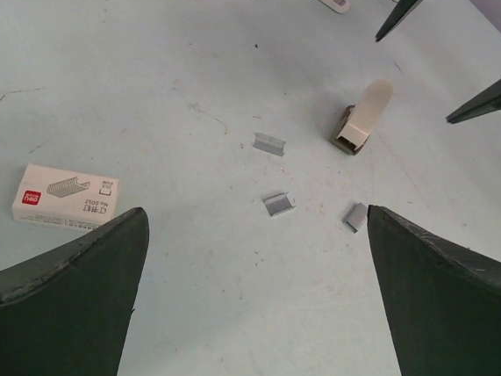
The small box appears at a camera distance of 22.6cm.
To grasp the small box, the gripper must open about 3.4cm.
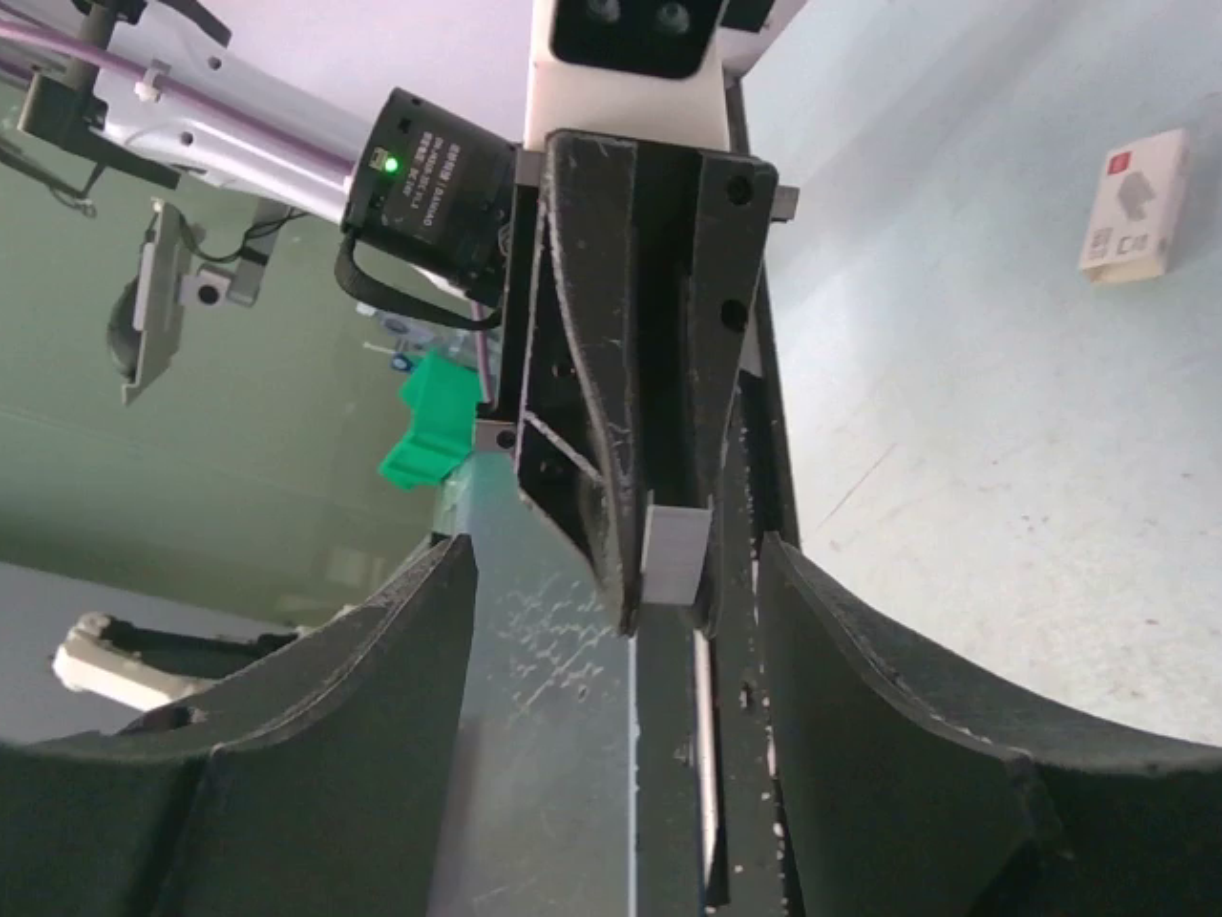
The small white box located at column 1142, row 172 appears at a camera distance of 31.9cm.
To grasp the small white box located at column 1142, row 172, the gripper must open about 3.1cm.
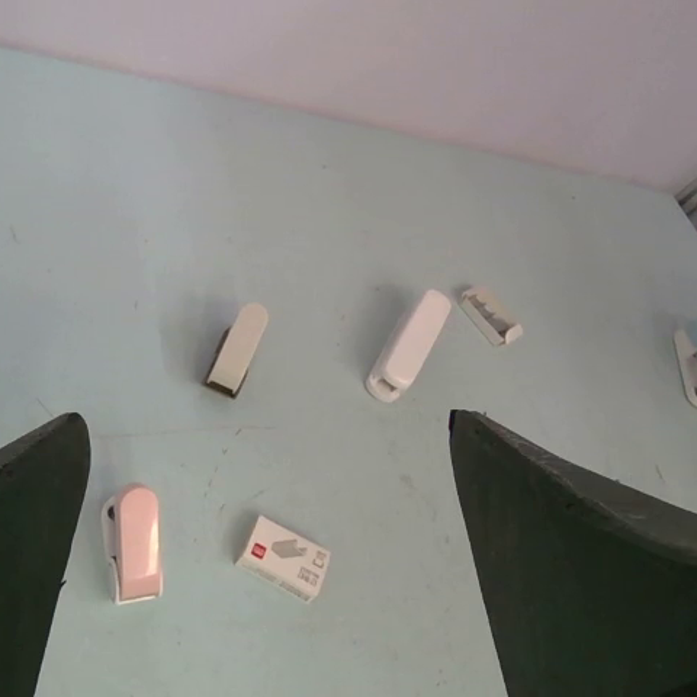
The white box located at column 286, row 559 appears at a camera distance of 39.7cm.
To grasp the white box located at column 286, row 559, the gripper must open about 3.4cm.
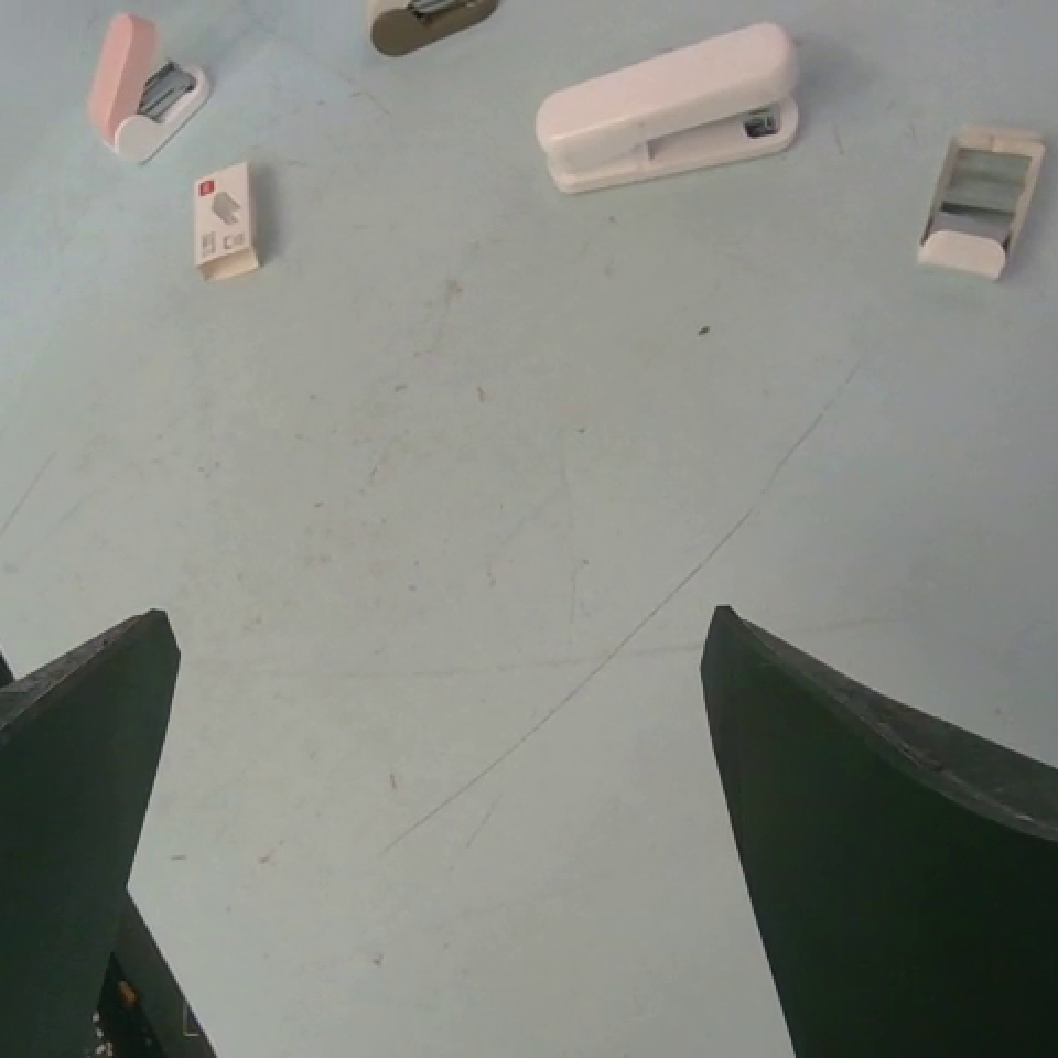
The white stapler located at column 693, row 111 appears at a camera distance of 38.0cm.
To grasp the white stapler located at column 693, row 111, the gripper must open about 4.9cm.
